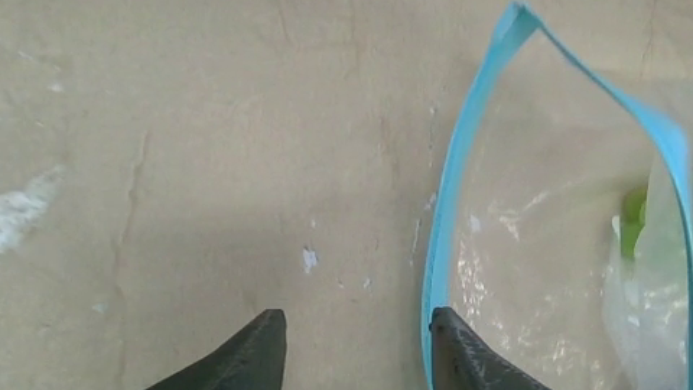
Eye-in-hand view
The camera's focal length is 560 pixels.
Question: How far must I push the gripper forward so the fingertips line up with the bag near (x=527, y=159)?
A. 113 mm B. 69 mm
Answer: A. 113 mm

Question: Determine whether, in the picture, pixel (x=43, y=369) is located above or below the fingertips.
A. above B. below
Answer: B. below

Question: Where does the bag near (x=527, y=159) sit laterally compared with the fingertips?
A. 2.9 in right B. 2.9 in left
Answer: A. 2.9 in right

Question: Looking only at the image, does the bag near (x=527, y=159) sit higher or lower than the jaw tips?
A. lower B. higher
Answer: B. higher

